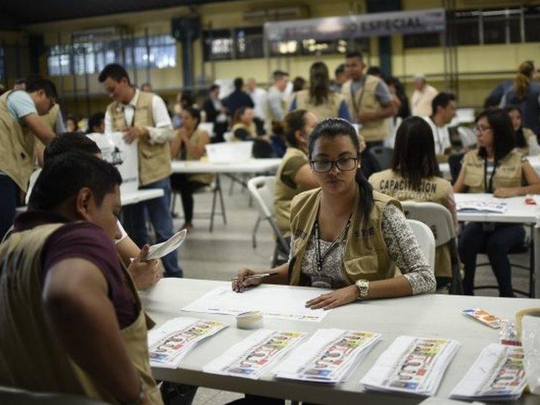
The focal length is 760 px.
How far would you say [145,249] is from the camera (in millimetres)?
2505

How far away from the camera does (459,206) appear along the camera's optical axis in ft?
14.2

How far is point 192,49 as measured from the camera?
1644 centimetres

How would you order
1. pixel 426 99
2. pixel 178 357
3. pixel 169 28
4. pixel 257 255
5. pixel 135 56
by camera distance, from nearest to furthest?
pixel 178 357, pixel 257 255, pixel 135 56, pixel 426 99, pixel 169 28

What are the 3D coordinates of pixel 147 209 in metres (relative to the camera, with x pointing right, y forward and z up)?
(-0.95, 5.86, -0.06)

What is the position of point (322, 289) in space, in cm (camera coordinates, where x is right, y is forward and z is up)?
(18, 254, -29)

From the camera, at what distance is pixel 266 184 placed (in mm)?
4923

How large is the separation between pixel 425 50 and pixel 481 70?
1460mm

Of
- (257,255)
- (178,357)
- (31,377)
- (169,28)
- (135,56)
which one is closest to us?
(31,377)

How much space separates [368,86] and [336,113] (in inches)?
31.1

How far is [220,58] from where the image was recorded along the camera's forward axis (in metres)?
16.9

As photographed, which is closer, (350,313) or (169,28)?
(350,313)

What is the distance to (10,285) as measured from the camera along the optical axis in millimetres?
1489

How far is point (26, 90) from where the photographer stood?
4621 millimetres

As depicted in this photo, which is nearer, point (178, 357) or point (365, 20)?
point (178, 357)

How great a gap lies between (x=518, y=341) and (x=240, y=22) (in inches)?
601

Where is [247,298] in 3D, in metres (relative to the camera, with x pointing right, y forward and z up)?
(-0.07, 2.50, -0.32)

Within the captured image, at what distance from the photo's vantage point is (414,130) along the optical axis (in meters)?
3.83

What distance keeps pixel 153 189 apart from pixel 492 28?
695cm

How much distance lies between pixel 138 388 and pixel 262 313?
810 mm

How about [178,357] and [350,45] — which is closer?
[178,357]

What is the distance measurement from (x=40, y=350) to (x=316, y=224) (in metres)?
1.37

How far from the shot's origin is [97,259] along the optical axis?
57.5 inches
